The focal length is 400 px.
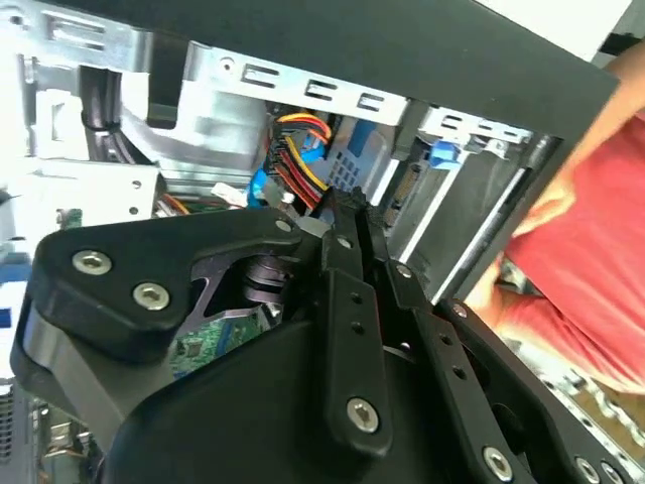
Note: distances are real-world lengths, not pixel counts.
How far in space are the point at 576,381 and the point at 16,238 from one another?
122.07 inches

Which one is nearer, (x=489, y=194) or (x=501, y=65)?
(x=501, y=65)

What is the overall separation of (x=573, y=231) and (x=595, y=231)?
0.033 metres

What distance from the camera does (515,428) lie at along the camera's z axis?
0.299 feet

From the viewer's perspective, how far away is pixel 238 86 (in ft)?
0.389

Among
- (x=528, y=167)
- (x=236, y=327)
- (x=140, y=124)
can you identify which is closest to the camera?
(x=528, y=167)

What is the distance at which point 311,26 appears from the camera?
116 millimetres

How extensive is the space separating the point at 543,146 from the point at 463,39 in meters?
0.108

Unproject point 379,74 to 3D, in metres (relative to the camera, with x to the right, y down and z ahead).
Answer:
(0.020, -0.057, 0.137)

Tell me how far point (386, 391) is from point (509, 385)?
0.044 meters

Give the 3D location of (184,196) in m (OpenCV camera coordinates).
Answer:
(-0.110, -0.036, 0.324)

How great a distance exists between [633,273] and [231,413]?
77.8 cm

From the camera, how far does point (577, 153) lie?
1.708 ft

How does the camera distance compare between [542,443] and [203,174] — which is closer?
[542,443]

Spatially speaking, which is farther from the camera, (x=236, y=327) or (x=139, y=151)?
(x=236, y=327)

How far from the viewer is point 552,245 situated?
28.86 inches

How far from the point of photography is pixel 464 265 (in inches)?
10.35

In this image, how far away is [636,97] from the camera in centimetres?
54.0

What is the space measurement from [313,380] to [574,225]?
77.7 cm

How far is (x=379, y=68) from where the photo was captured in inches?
5.32

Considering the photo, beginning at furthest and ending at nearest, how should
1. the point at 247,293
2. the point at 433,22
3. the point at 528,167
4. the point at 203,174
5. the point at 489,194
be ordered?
the point at 203,174 → the point at 489,194 → the point at 528,167 → the point at 433,22 → the point at 247,293

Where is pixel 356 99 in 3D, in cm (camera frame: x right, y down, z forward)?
(1.3, -5.0, 14.1)

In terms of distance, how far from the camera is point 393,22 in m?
0.127
